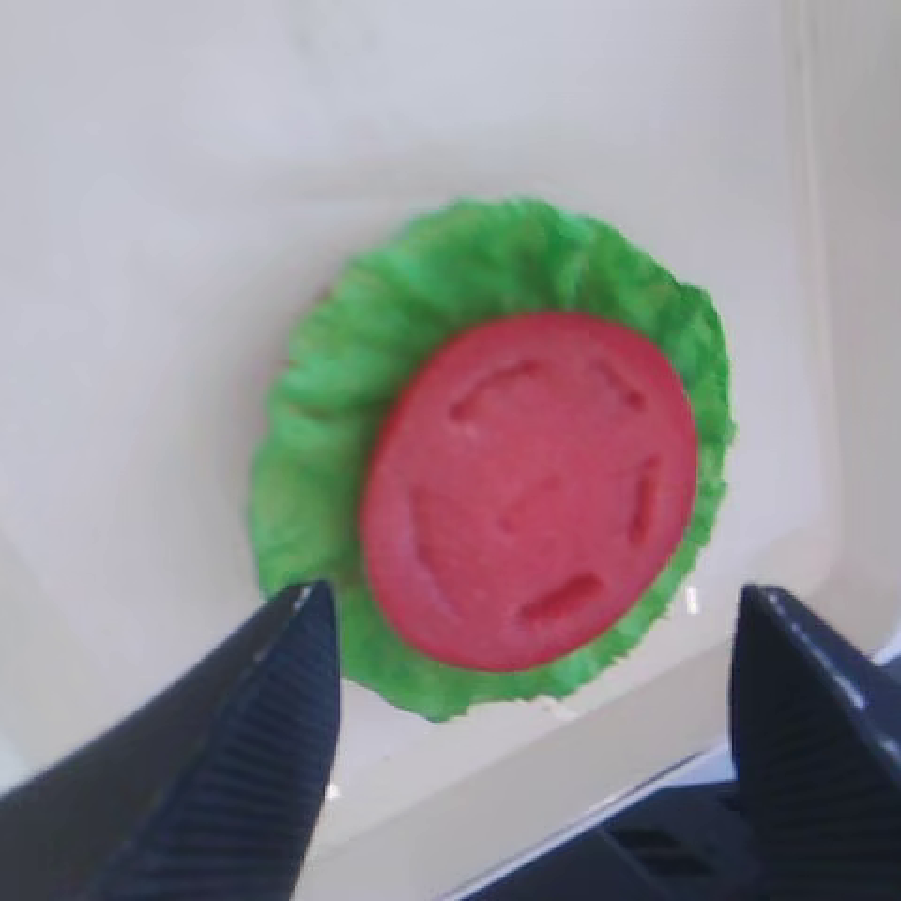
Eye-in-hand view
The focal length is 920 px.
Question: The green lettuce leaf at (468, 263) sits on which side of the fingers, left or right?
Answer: Left.

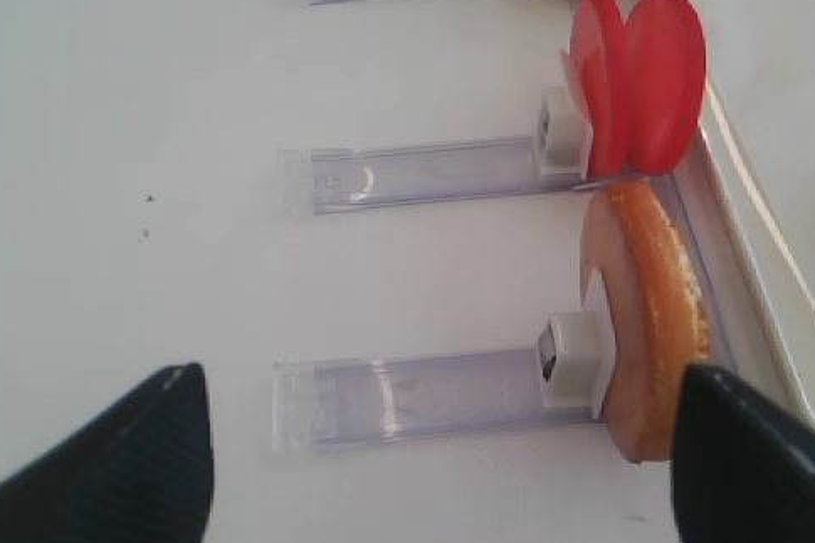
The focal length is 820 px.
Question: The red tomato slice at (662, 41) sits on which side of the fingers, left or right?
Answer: Right.

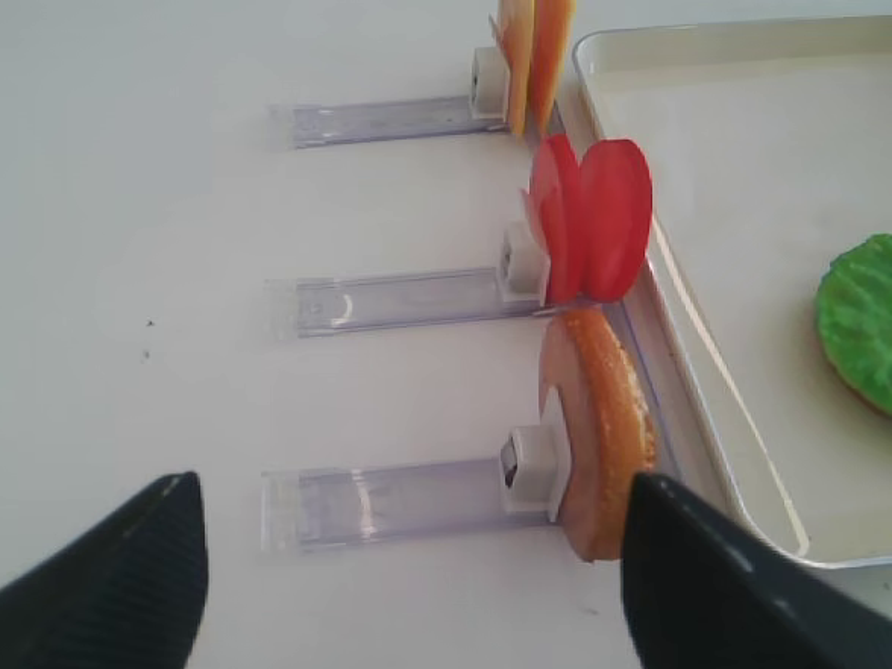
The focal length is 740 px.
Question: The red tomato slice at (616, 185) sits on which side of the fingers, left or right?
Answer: Right.

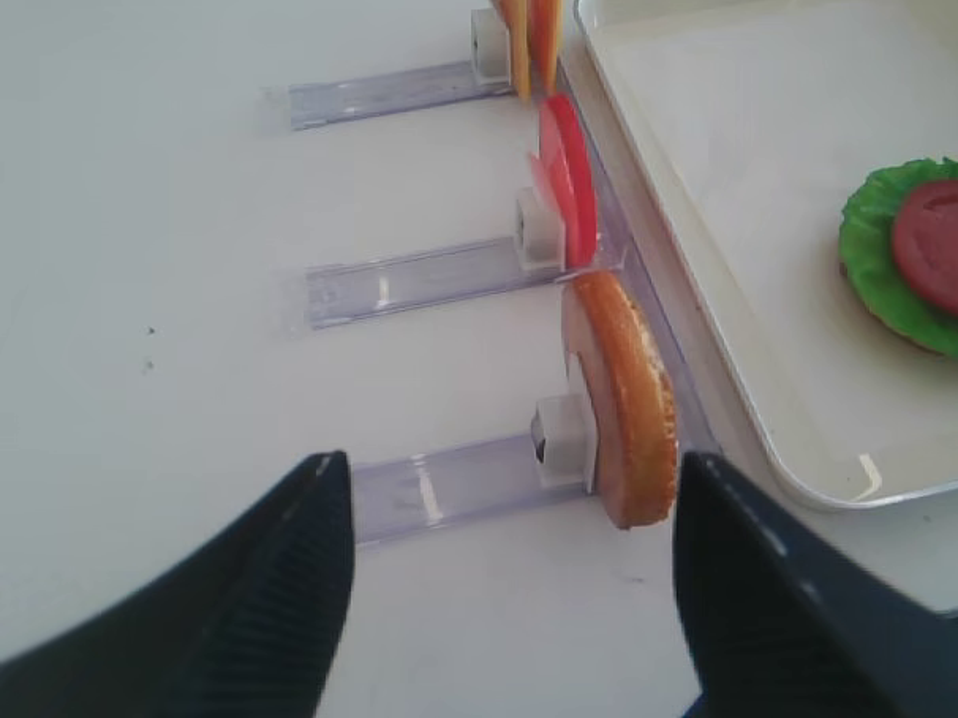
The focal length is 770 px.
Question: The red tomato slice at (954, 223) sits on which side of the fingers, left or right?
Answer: Right.

